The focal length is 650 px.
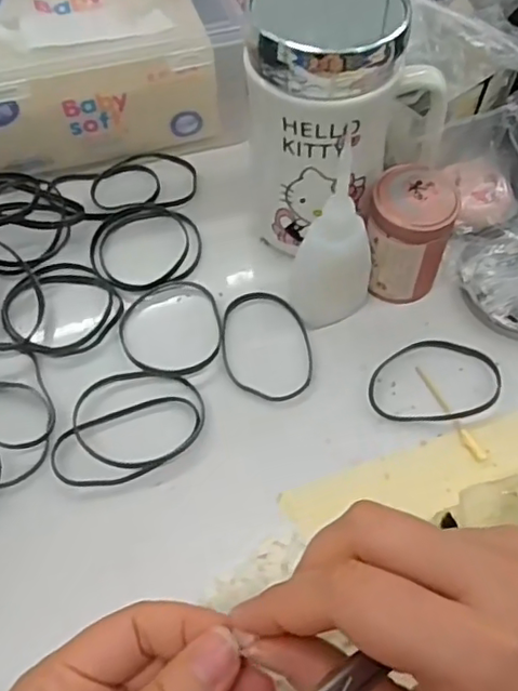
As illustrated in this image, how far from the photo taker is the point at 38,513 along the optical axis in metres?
0.307

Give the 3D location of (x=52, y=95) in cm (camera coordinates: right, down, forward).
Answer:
(-11.9, -14.4, 37.6)

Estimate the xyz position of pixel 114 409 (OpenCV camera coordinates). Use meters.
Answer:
(-0.073, 0.032, 0.332)

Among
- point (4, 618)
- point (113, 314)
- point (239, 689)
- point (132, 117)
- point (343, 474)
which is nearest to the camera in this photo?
point (239, 689)

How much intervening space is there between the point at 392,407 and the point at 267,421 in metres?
0.065

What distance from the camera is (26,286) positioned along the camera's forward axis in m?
0.373

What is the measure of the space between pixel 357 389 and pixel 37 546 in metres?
0.172

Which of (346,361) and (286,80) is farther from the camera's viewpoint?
(346,361)

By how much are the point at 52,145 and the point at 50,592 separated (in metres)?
0.260

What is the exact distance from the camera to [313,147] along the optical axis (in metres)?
0.314

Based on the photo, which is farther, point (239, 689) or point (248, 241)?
point (248, 241)

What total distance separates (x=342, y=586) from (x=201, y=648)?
0.053 meters

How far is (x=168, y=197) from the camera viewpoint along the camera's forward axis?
41.7 centimetres

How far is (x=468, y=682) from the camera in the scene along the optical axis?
158 millimetres

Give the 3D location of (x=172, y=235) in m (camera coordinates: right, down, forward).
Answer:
(-0.052, -0.066, 0.389)

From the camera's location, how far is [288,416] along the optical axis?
33.4 cm

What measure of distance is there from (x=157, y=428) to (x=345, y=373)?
4.02 inches

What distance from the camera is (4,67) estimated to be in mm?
363

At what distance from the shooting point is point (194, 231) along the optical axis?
1.296ft

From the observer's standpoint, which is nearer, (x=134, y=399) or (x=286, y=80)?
(x=286, y=80)

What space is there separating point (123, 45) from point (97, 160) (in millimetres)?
73

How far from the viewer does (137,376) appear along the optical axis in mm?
342

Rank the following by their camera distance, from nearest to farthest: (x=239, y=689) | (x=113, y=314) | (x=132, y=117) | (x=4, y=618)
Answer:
(x=239, y=689) < (x=4, y=618) < (x=113, y=314) < (x=132, y=117)
